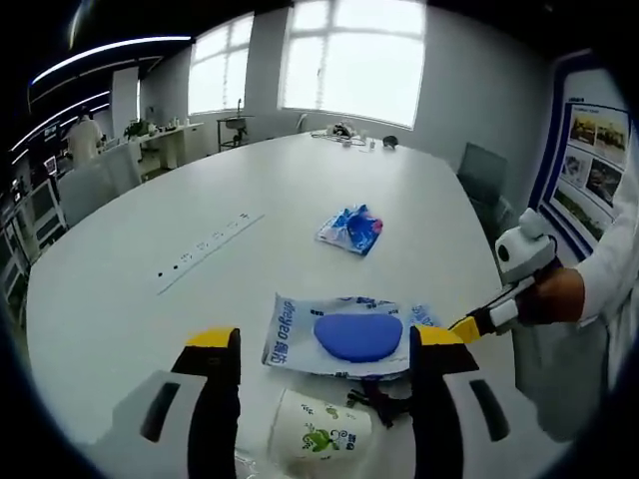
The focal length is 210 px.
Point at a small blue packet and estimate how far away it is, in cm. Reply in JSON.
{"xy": [346, 230], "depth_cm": 39.0}
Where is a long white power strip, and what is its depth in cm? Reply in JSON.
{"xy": [214, 241], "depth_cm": 37.0}
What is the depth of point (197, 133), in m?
2.52
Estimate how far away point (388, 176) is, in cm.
81.4
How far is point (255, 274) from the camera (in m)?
0.32
